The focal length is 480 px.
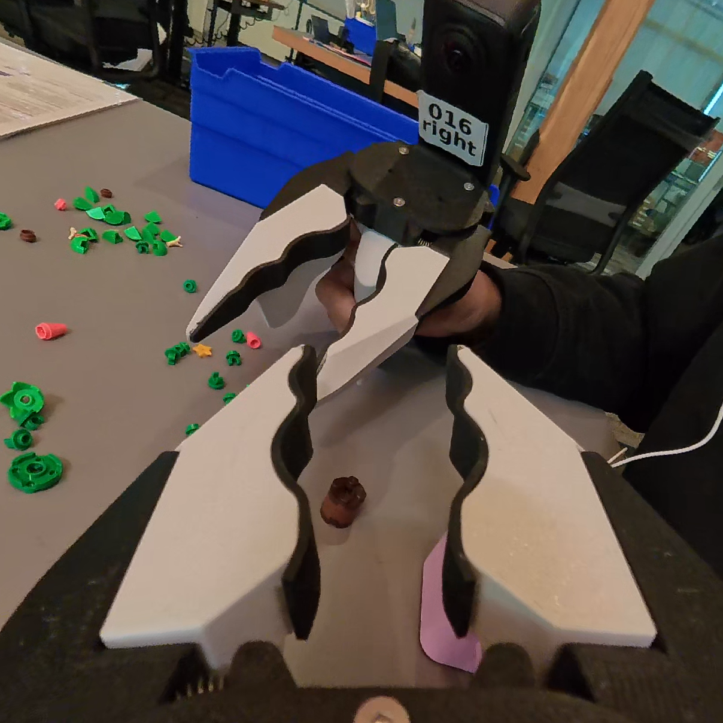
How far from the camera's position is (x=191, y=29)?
5.057 metres

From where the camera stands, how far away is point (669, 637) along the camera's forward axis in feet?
0.189

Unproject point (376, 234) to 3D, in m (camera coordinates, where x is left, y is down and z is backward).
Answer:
(-0.009, -0.064, -0.255)

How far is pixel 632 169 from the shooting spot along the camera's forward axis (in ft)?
5.567

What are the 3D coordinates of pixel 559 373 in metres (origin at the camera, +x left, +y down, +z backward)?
(-0.157, 0.011, -0.371)

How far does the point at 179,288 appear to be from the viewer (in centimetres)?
31.9

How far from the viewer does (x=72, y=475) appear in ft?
0.616

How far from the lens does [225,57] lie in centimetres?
48.6

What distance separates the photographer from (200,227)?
0.402m

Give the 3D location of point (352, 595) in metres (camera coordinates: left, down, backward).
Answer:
(0.003, 0.093, -0.184)

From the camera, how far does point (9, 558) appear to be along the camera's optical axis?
15.7cm

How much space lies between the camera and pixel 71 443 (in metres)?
0.199
